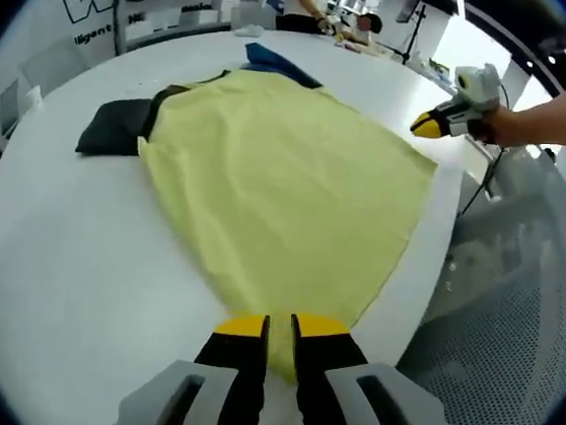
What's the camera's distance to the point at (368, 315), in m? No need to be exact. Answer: Close to 0.15 metres.
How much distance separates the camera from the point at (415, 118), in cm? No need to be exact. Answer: Maybe 43 centimetres.
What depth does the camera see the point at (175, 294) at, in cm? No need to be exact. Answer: Maybe 13 centimetres.
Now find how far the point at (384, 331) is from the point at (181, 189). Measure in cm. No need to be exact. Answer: The distance is about 21 centimetres.
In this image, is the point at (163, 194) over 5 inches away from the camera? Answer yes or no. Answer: yes
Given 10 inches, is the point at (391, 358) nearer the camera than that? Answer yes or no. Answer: yes
